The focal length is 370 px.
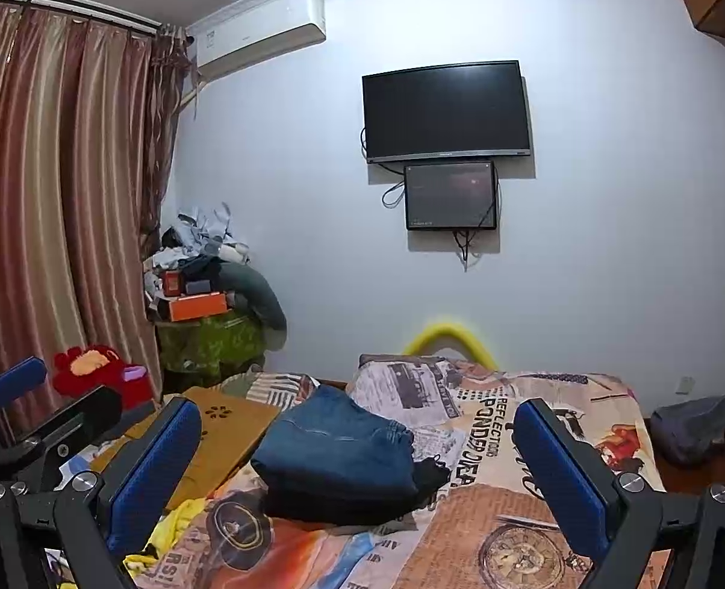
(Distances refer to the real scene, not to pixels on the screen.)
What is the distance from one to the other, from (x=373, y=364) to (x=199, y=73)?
2050 mm

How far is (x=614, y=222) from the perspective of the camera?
131.0cm

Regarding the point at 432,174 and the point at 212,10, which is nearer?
the point at 432,174

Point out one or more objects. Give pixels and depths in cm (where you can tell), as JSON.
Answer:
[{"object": "brown board", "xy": [227, 430], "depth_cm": 90.5}, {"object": "grey bag", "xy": [690, 430]}]

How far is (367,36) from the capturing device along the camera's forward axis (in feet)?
5.033

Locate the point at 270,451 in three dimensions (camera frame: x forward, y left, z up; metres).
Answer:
(0.511, 0.138, -0.235)

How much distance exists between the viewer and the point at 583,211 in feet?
4.447

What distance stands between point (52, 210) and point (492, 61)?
2.109 m

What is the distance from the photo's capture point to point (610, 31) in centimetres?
110.3

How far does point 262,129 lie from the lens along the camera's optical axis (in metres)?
1.836

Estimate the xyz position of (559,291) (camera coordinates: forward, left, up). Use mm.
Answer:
(1456, -858, 16)

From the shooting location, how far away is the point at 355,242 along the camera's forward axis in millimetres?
1761

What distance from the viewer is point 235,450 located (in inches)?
32.47

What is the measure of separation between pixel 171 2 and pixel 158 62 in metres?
0.412

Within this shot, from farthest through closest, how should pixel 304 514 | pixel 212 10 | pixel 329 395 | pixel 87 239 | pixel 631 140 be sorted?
pixel 212 10
pixel 87 239
pixel 631 140
pixel 329 395
pixel 304 514

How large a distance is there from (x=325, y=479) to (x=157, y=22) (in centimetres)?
266.2

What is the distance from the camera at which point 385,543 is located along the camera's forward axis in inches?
17.70

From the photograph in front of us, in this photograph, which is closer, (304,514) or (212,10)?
(304,514)
